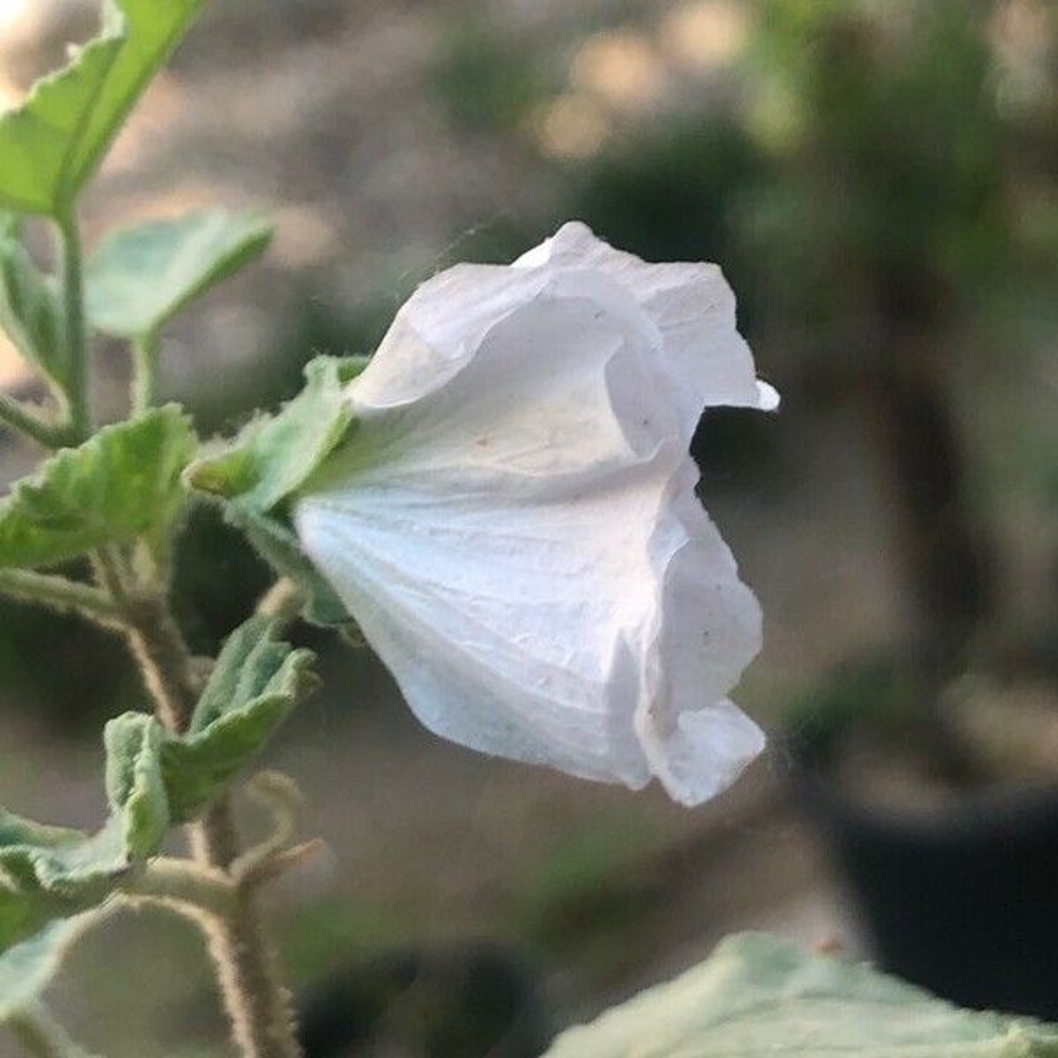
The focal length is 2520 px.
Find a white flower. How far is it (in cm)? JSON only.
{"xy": [549, 515], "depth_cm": 17.0}
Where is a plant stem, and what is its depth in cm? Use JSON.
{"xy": [210, 838], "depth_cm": 20.0}
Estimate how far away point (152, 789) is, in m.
0.17
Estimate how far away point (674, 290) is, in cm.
17.4
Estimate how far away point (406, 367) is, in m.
0.17
